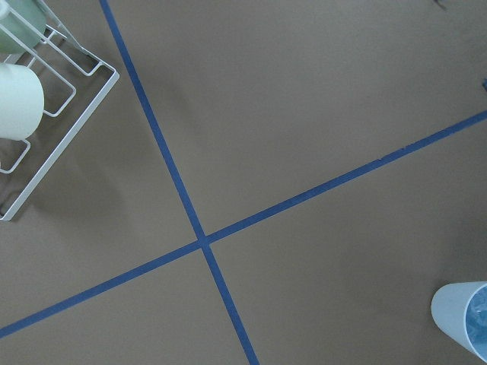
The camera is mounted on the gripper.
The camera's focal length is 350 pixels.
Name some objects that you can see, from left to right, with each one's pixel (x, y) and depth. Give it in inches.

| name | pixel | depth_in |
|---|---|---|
| white cup | [21, 93] | 13.2 |
| light green cup | [30, 39] | 14.7 |
| white dish rack | [30, 57] | 18.1 |
| white cup | [450, 305] | 13.8 |

